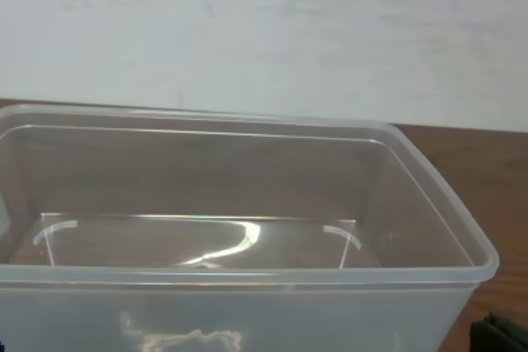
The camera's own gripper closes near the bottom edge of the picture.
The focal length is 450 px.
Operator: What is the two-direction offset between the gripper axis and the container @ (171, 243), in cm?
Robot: 7.0 cm to the left and 14.2 cm down.
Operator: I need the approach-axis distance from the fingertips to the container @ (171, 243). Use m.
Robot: 0.245 m.
